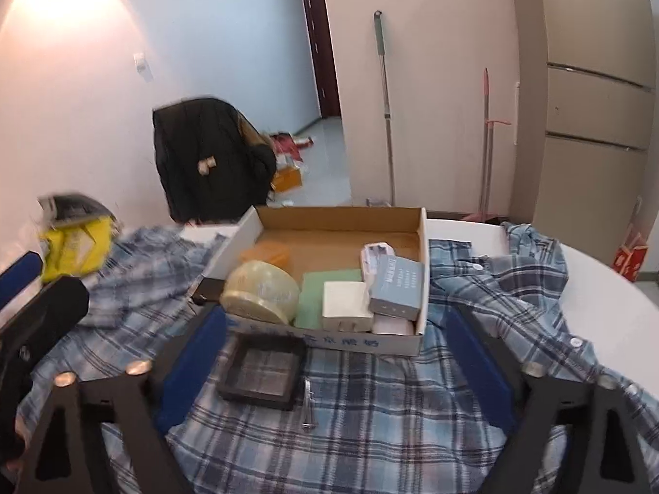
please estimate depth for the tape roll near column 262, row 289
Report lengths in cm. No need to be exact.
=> About 25 cm from the camera.
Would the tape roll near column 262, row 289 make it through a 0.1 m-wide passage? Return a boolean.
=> true
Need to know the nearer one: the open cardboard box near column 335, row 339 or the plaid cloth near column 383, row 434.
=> It's the plaid cloth.
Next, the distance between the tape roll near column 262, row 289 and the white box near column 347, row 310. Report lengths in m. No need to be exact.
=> Roughly 0.08 m in a straight line.
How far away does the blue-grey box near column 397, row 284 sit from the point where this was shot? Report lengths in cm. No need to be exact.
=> Roughly 27 cm from the viewpoint.
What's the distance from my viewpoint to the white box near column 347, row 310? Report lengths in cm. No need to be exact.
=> Approximately 26 cm.
